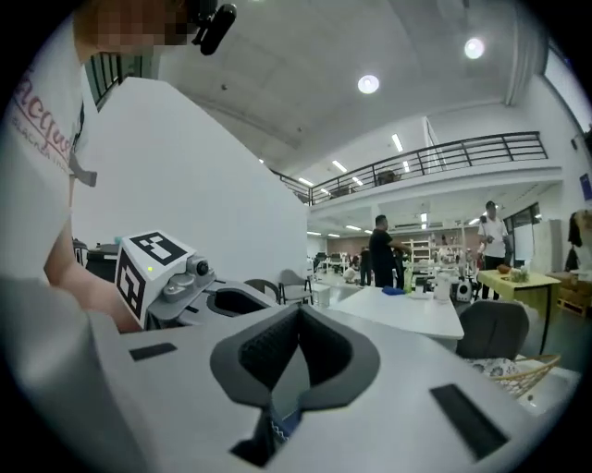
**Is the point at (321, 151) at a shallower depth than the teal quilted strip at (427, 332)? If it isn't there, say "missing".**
missing

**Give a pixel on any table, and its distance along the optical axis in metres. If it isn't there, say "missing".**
(398, 310), 0.62 meters

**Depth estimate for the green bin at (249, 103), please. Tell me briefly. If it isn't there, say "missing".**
missing

